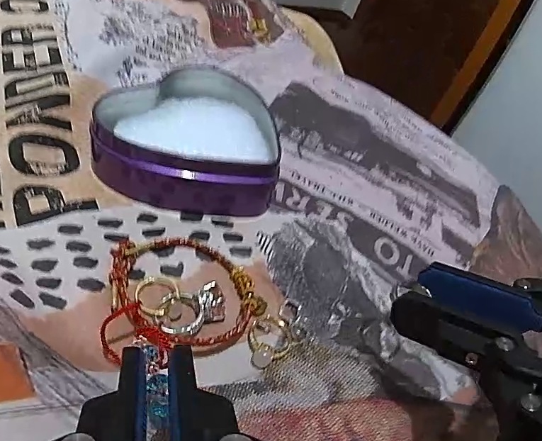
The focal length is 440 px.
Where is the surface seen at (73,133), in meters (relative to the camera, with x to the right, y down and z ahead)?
(-0.113, -0.053, 0.233)

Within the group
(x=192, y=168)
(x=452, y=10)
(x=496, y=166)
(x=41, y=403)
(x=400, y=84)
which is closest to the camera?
(x=41, y=403)

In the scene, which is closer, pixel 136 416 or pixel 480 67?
pixel 136 416

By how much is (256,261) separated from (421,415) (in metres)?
0.11

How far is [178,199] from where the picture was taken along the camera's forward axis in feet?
0.70

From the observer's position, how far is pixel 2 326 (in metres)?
0.13

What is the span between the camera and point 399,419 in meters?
0.17

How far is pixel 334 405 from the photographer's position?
168 mm

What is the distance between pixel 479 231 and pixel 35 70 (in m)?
0.32

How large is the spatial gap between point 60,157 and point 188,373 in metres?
0.17

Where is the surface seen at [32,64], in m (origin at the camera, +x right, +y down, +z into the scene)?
(-0.156, -0.111, 0.252)

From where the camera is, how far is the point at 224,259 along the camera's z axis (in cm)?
20.3

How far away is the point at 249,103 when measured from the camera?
25.5 cm

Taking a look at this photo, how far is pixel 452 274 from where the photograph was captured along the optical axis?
0.18m

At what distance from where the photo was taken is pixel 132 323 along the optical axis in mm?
165

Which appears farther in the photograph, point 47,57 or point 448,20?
point 448,20

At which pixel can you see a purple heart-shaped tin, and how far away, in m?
[185,149], 0.219 m

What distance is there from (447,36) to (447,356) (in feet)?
6.48
